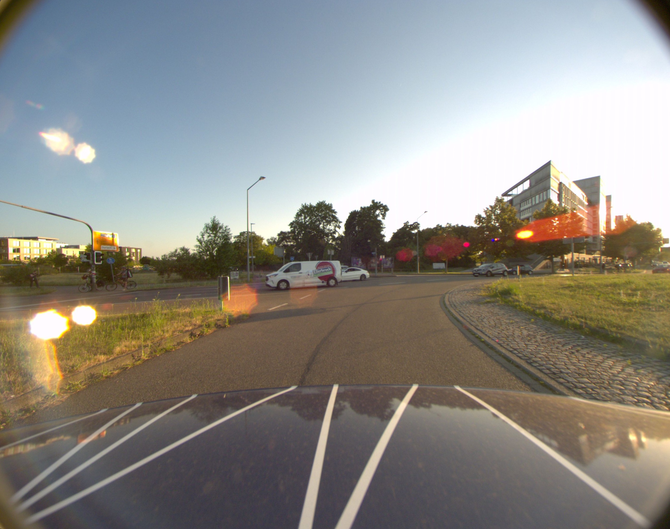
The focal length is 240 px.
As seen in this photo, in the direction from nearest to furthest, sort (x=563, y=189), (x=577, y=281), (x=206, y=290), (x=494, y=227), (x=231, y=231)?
(x=577, y=281), (x=206, y=290), (x=231, y=231), (x=494, y=227), (x=563, y=189)

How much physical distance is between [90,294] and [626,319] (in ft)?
92.7

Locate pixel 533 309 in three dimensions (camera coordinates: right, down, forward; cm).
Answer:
(577, 124, 690)

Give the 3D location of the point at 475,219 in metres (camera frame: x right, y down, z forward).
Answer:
(26.69, -9.14, 45.20)

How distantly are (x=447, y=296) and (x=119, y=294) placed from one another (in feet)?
70.6

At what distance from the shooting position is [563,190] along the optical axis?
70876 mm

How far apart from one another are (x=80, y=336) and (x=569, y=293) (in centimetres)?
1608

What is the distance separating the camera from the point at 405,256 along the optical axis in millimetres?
56192

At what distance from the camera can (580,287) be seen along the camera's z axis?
1093 cm

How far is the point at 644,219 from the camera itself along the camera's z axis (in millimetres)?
53710

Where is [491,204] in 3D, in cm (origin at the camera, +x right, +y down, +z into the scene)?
(2859, -1151, 4332)

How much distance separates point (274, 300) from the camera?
37.7 feet

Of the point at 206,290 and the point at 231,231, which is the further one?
the point at 231,231

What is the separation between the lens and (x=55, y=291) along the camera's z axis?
18.8 m

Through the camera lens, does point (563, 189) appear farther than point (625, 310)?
Yes

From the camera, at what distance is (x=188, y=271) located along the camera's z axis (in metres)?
27.7

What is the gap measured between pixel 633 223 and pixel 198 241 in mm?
82596

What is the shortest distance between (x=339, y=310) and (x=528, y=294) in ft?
25.3

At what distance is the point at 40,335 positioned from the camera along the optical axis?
530 cm

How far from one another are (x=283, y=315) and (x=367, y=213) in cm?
4469

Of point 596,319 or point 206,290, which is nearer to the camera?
point 596,319

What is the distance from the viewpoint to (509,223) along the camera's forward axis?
1549 inches

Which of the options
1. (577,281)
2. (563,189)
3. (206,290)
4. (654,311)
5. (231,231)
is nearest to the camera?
(654,311)
